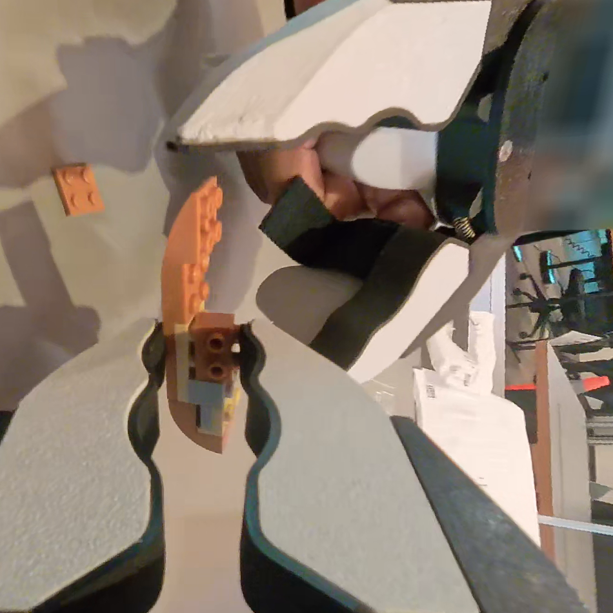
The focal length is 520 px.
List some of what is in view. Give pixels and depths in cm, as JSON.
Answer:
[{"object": "small brick assembly", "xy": [191, 381], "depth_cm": 13.3}]

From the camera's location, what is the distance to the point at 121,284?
0.629 ft

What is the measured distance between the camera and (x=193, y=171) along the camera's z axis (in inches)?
9.49

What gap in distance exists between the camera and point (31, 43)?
0.174 m

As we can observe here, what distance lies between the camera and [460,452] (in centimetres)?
45.0

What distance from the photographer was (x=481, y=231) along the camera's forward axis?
196 mm

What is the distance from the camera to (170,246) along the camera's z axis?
0.392 feet

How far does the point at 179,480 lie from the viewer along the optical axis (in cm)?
20.2

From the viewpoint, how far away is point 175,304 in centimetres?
12.3
